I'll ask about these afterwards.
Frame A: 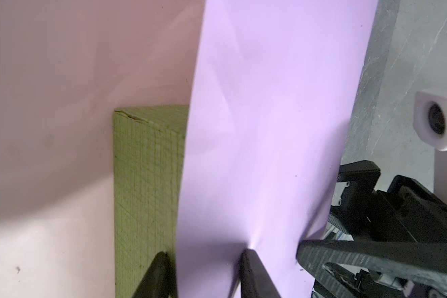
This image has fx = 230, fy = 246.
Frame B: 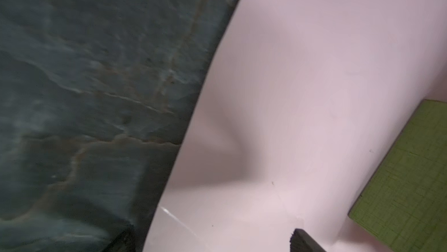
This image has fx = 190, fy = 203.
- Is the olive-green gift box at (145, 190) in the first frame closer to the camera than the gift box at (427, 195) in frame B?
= yes
